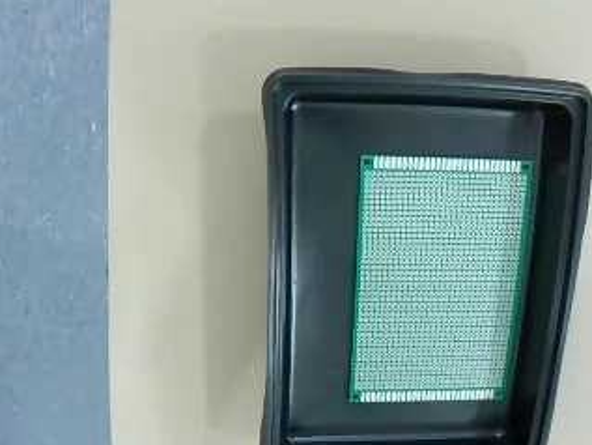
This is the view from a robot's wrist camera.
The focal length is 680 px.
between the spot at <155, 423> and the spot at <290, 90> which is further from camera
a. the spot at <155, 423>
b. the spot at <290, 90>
a

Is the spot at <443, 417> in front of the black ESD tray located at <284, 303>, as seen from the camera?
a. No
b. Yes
a

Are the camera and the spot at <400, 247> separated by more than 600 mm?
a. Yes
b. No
b

